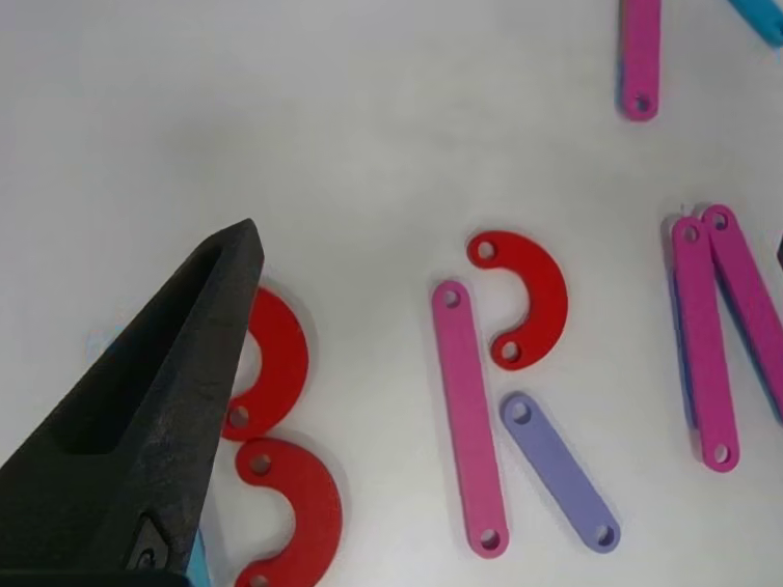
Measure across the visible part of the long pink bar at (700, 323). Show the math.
True size ≈ 13.1 cm
Opposite edges: (685, 217), (722, 471)
Size in the image = √((722 - 685)² + (471 - 217)²) = 257 px
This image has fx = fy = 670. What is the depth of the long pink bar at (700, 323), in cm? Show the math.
Distance = focal length × true size / size in the image = 670 × 13.1 / 257 = 34.2 cm
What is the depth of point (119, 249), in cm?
29.4
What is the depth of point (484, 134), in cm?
34.3
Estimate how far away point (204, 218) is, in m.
0.304
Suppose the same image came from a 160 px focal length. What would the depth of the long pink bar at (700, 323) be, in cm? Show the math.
Distance = focal length × true size / size in the image = 160 × 13.1 / 257 = 8.2 cm
